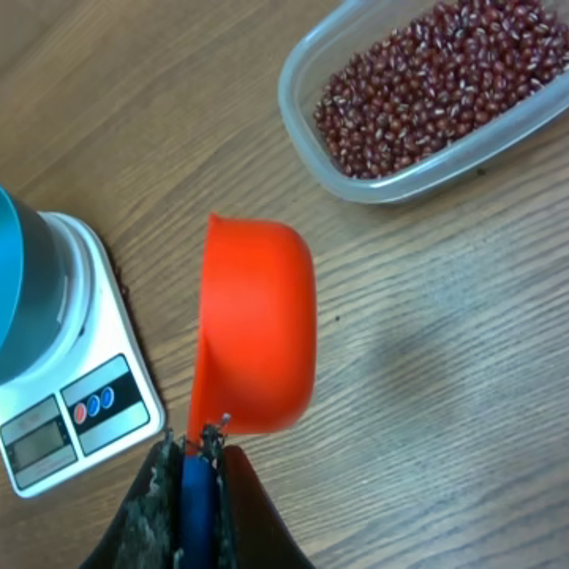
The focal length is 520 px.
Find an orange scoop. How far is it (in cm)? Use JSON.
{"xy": [256, 305], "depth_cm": 12.1}
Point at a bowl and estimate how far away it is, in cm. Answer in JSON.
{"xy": [345, 41], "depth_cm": 30.3}
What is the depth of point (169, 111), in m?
0.434
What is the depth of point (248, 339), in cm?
12.0
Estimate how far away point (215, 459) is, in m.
0.084
